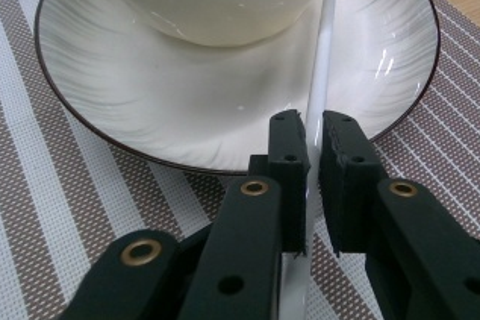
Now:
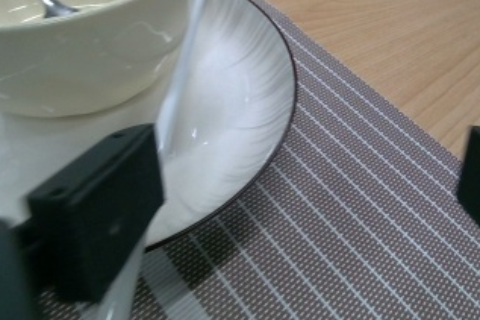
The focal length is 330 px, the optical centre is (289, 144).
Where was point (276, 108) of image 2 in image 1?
[413, 51]
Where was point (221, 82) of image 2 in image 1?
[350, 26]
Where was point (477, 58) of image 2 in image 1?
out of view
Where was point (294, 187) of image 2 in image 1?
[422, 131]
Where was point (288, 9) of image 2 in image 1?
out of view
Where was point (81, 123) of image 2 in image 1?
[227, 55]
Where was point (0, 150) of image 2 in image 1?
[165, 74]
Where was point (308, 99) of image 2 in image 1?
hidden
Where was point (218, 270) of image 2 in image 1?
hidden
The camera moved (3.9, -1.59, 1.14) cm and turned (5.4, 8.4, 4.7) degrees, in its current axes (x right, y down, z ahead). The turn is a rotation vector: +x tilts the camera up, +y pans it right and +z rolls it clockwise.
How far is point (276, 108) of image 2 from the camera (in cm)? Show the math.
Match in image 1: (413, 51)
Lens distortion: small
Without the rotation = (413, 51) rotated by (-5.4, -8.4, -4.7) degrees = (352, 80)
Shift in x = 352 − 276 = 76 px
Pixels from centre = 352 − 289 = 63 px
Depth = (focal length × move right − pixels from centre × move ahead) ÷ shift = (330 × 3.9 − 63 × 1.14) ÷ 76 = (1287 − 71.82) ÷ 76 = 1215.18 ÷ 76 = 16.0 cm
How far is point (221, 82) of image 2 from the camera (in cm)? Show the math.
Match in image 1: (350, 26)
Lens distortion: small
Without the rotation = (350, 26) rotated by (-5.4, -8.4, -4.7) degrees = (292, 59)
Shift in x = 292 − 221 = 71 px
Pixels from centre = 292 − 289 = 3 px
Depth = (focal length × move right − pixels from centre × move ahead) ÷ shift = (330 × 3.9 − 3 × 1.14) ÷ 71 = (1287 − 3.42) ÷ 71 = 1283.58 ÷ 71 = 18.1 cm
